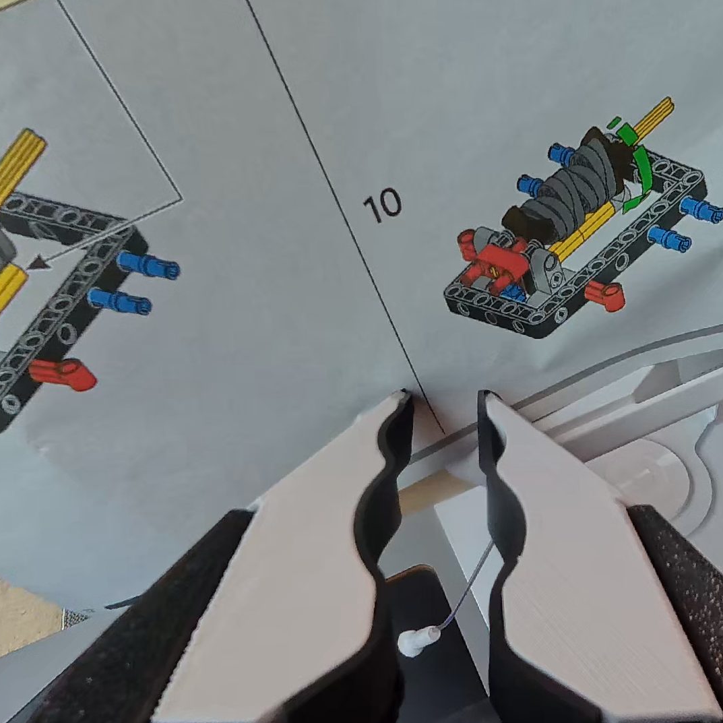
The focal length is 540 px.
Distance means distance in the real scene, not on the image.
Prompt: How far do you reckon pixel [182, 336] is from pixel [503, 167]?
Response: 0.081 metres

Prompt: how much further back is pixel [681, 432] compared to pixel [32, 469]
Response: 0.165 metres

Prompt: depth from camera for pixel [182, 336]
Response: 0.133 metres

